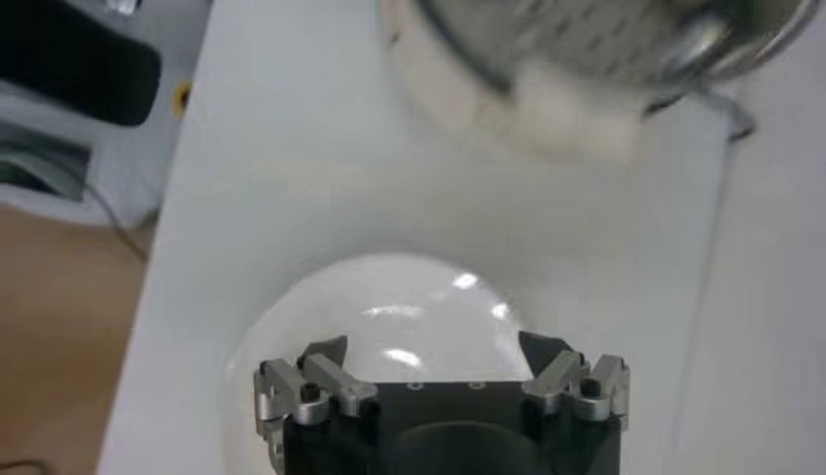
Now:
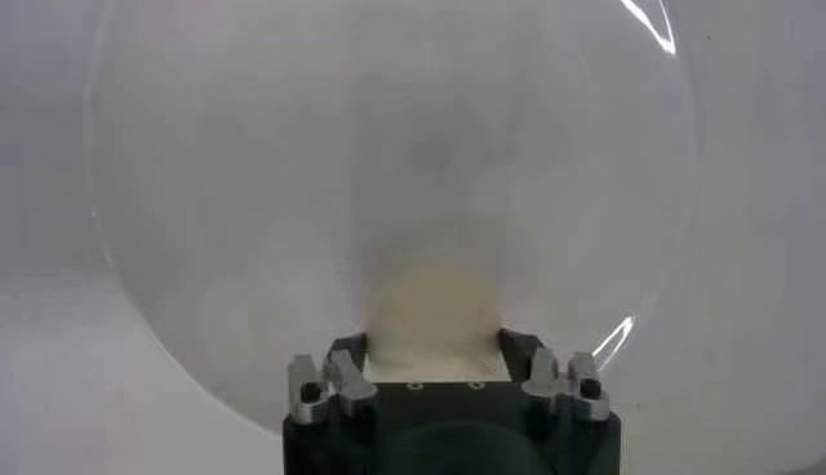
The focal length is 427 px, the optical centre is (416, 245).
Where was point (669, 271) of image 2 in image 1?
out of view
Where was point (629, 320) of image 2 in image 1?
out of view
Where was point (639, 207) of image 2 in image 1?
hidden
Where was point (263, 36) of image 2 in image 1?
[322, 333]
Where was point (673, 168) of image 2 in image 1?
hidden
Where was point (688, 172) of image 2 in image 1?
hidden
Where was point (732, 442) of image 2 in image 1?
out of view
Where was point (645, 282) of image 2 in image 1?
out of view
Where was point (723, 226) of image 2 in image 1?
out of view
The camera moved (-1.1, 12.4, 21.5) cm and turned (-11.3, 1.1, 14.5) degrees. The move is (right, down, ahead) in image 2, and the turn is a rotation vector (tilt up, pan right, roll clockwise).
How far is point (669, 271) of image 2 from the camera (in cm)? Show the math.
Same point in image 1: out of view, so can't triangulate
Depth by eye ≈ 27.9 cm
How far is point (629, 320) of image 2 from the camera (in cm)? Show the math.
Same point in image 1: out of view, so can't triangulate
Depth by eye ≈ 27.9 cm
